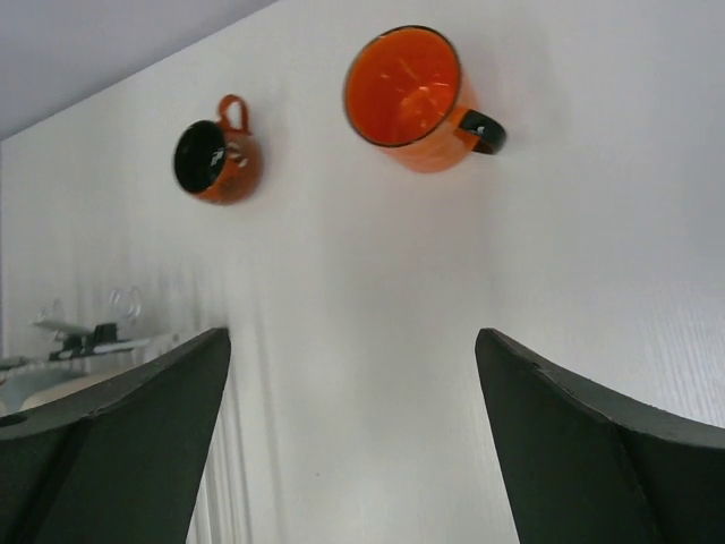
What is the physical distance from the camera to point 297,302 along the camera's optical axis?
43.7 centimetres

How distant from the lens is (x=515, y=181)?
0.353 meters

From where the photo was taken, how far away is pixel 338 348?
41.4 cm

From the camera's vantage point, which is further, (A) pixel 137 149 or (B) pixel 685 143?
(A) pixel 137 149

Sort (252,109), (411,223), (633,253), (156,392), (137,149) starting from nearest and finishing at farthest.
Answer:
1. (156,392)
2. (633,253)
3. (411,223)
4. (252,109)
5. (137,149)

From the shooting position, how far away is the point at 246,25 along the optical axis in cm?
48.8

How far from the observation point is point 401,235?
0.393 metres

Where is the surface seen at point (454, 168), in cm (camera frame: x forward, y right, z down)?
(37.5, 7.8, -9.1)

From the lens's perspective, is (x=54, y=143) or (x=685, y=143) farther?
(x=54, y=143)

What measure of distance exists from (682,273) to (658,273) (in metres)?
0.014

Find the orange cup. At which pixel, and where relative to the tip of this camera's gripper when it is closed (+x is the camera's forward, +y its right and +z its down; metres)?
(407, 95), offset (0.228, 0.042, -0.173)

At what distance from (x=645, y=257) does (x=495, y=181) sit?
0.399 feet

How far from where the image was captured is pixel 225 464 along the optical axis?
0.465 meters

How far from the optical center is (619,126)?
32.2cm

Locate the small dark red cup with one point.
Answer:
(216,159)

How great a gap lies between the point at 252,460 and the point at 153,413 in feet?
1.304

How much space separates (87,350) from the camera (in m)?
0.466

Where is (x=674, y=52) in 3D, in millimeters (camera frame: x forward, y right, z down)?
(310, 220, -157)

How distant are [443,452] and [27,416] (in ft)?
1.107
